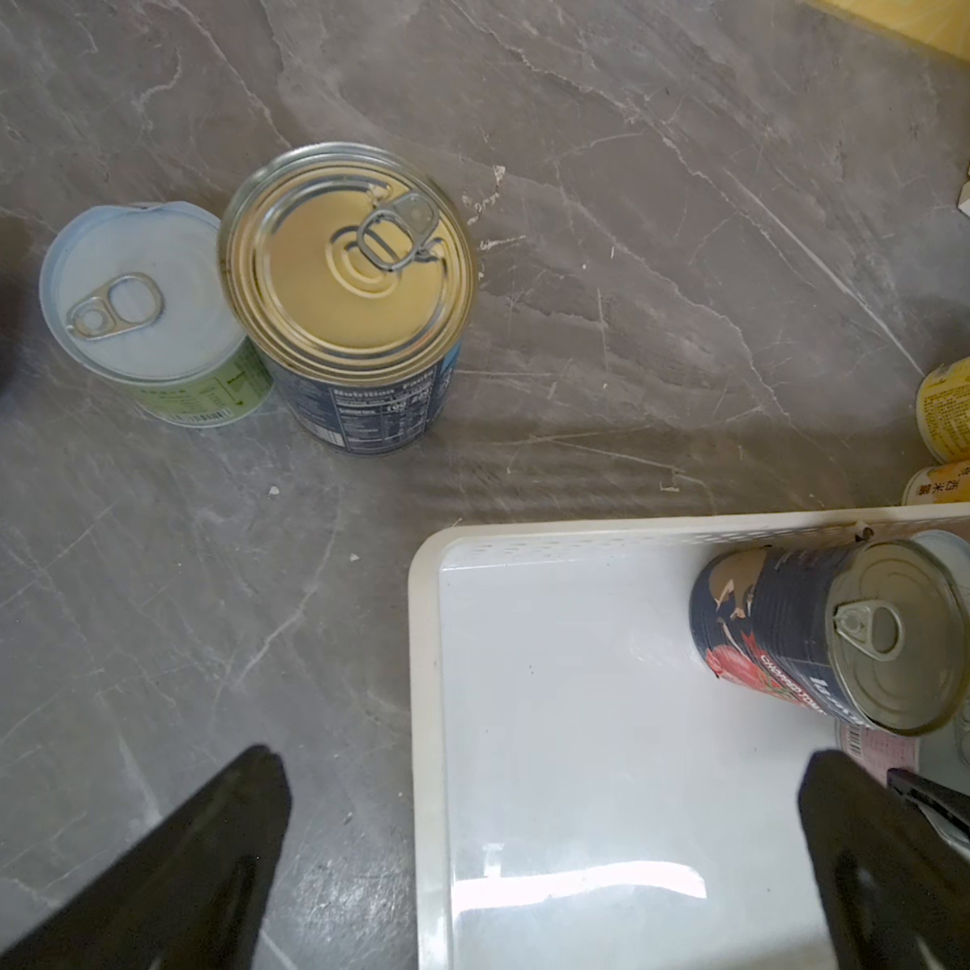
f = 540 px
Input: Left/right offset of the white basket seen at (608, 775) with respect to the end effector?
A: left: 3.9 cm
B: right: 3.9 cm
Output: B: right: 3.9 cm
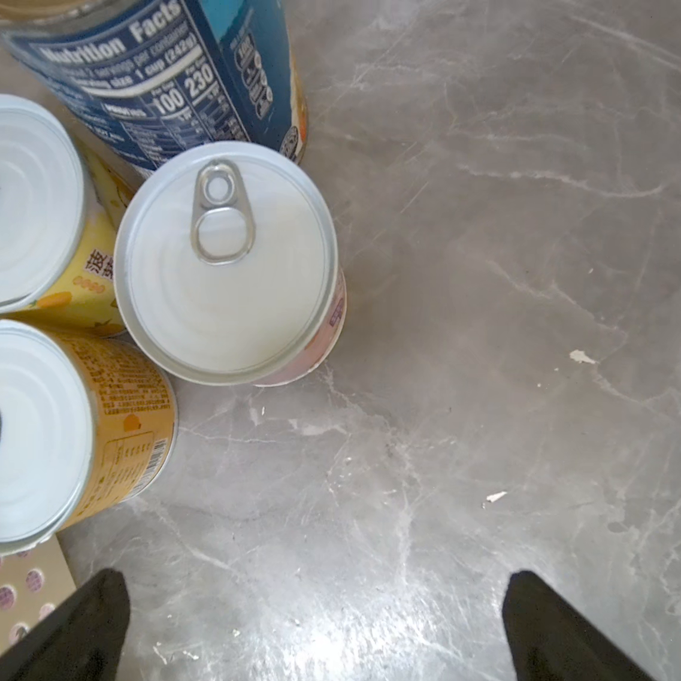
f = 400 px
Input: Left/right offset of the taller can seen at (173, 76) with respect to the end effector?
A: right: 3.7 cm
B: left: 3.7 cm
Output: B: left: 3.7 cm
